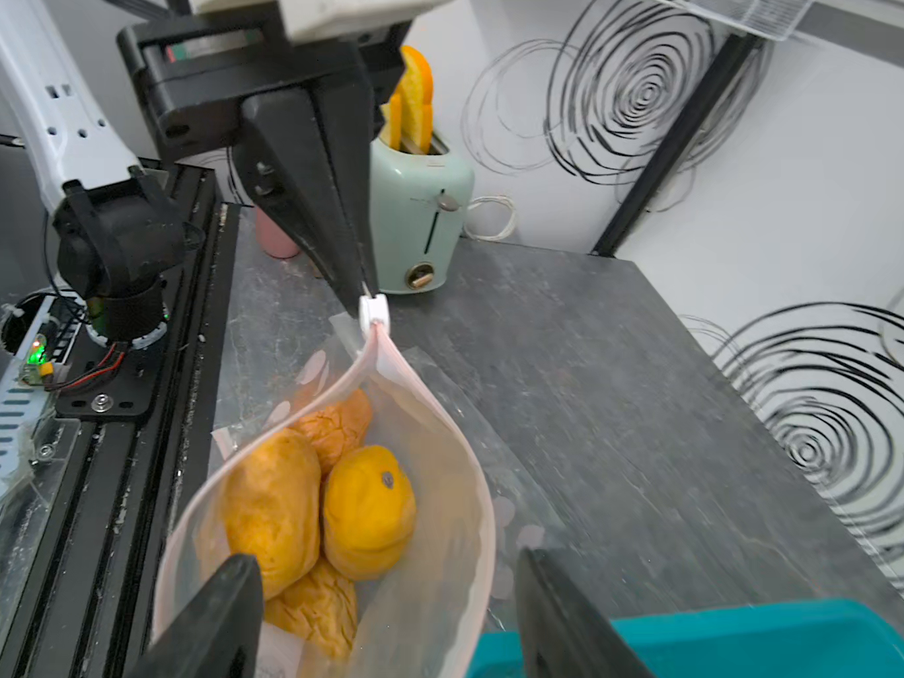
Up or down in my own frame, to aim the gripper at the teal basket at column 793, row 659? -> down
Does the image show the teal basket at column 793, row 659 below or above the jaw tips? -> below
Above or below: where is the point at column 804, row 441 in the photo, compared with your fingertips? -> above
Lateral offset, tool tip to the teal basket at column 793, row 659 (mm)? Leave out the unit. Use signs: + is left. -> -298
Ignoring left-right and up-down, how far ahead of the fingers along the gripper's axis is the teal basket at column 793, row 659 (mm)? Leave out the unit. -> 128
